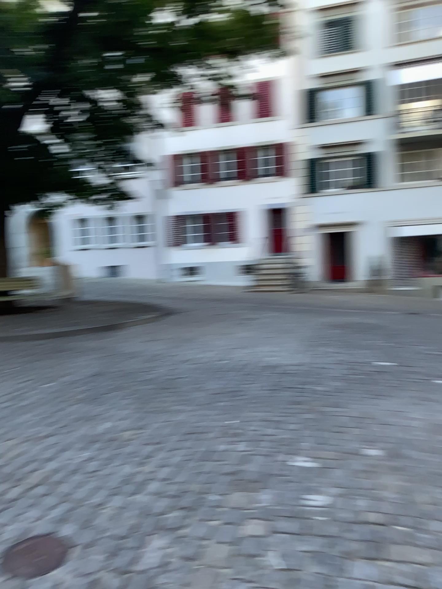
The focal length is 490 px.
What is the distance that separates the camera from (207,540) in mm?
2232

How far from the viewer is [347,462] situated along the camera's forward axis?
302 centimetres

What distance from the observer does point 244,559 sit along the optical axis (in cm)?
210

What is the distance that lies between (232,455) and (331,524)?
924 mm

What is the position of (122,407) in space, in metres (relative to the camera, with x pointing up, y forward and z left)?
(-1.02, 4.18, 0.84)

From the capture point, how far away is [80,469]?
2979 millimetres

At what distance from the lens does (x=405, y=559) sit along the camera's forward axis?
2080mm

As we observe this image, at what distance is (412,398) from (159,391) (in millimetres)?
2319

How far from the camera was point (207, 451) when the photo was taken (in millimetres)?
3217

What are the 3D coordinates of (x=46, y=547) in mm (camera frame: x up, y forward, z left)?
(-1170, 2197, 784)

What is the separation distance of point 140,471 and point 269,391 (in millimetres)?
1912

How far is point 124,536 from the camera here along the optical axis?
227 centimetres

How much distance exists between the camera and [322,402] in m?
4.22

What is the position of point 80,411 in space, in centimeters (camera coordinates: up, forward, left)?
(-103, 407, 116)

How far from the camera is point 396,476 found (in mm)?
2830
